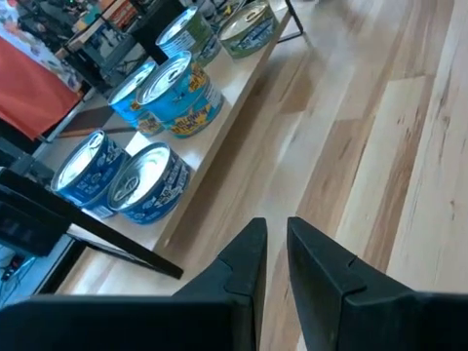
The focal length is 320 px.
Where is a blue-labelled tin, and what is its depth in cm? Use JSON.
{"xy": [149, 183], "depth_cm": 29.9}
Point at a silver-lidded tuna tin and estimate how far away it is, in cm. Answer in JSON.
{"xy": [247, 30], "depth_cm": 41.6}
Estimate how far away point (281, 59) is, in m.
0.474
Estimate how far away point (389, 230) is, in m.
0.227
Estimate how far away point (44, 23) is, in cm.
302.6
